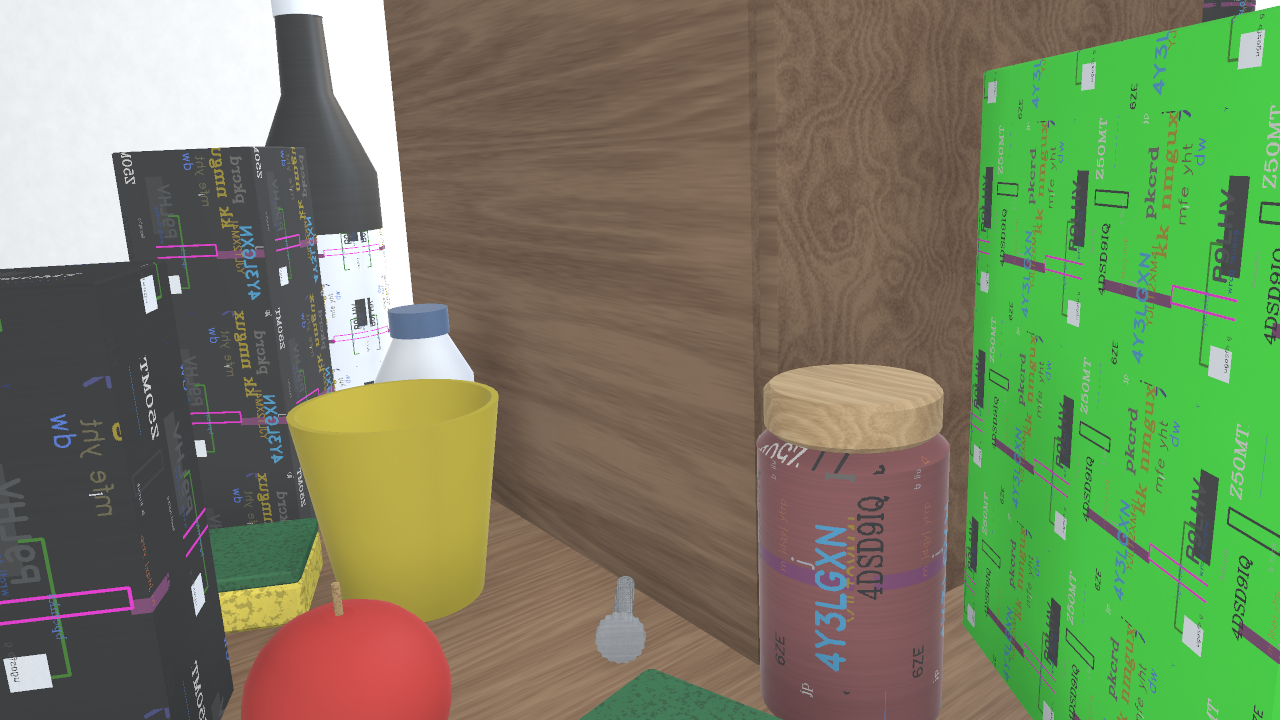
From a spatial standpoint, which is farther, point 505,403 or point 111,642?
point 505,403

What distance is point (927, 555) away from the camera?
0.280 metres

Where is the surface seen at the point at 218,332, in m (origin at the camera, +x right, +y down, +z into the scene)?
(-0.215, -0.014, 0.465)

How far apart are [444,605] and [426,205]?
24.8 cm

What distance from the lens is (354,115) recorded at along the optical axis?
311.1 cm

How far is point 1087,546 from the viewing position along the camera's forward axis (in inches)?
10.37

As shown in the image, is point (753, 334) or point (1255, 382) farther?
point (753, 334)

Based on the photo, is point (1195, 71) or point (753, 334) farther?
point (753, 334)

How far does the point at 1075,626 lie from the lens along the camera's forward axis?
10.74 inches

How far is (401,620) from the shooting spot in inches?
11.16

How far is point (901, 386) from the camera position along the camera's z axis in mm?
286

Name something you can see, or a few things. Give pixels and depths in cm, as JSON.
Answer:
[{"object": "box", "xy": [237, 311], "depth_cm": 46.3}, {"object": "jar", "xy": [852, 543], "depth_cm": 27.3}]

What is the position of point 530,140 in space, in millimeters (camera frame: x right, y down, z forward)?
(-51, -102, 424)

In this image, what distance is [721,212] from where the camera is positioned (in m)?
0.322

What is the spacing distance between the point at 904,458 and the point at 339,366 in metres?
0.419

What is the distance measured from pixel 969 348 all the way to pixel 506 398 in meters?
0.238

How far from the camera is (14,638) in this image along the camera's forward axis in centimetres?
26.5

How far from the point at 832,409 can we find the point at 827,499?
0.027m
